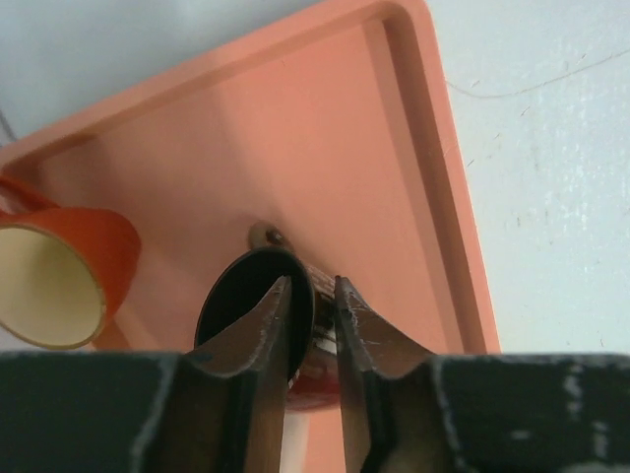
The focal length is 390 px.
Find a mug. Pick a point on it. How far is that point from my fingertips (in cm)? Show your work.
Where the fingertips would meet: at (313, 285), depth ≈ 14.9 cm
Mug: at (69, 258), depth ≈ 16.3 cm
Forward = object depth - fingertip depth = 16.3 - 14.9 = 1.4 cm
Right of the fingertips ≈ -10.5 cm
Down from the fingertips ≈ -1.0 cm
Total distance = √(forward² + right² + down²) = √(1.4² + (-10.5)² + (-1.0)²) = 10.6 cm
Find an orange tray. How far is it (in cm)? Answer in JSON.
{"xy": [311, 127], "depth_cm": 18.7}
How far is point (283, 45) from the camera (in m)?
0.162
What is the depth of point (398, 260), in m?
0.209
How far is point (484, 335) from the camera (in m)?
0.197
